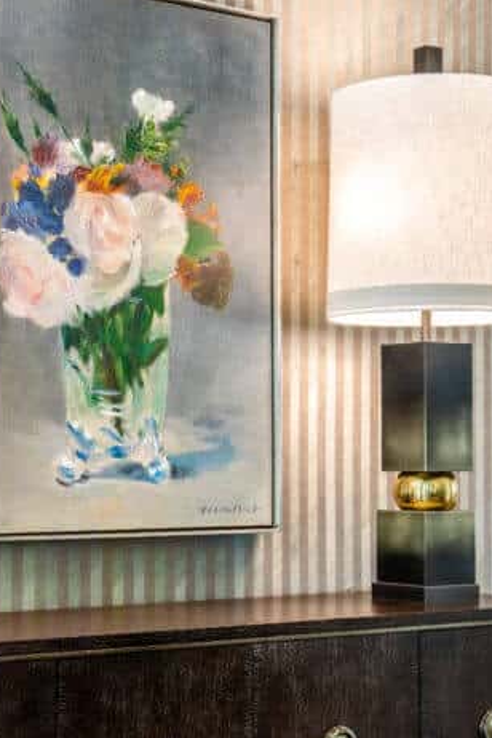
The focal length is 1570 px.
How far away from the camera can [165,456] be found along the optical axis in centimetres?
308

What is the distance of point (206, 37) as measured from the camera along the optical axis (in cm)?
320

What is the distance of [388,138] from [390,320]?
17.0 inches

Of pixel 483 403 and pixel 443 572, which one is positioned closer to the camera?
pixel 443 572

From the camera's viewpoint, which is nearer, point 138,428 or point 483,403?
point 138,428

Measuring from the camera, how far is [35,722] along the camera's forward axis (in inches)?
94.4

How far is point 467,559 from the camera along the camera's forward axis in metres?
3.21

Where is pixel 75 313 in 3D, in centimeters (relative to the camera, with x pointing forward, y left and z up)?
(297, 32, 10)

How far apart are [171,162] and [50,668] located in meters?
1.13

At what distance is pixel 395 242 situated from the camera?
3.09m

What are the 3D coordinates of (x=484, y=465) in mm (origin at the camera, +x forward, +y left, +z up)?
(3746, -562, -229)

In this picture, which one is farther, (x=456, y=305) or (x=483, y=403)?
(x=483, y=403)

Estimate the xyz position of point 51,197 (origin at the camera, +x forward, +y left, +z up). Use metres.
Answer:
(2.95, 0.36, 0.32)

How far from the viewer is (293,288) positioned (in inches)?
133

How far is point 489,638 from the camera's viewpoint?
10.0ft

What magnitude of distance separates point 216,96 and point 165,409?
65cm

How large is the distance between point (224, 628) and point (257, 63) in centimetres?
125

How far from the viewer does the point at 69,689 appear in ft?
8.00

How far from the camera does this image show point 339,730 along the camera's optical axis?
9.13 feet

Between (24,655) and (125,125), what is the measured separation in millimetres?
1135

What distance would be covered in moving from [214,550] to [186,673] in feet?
2.10
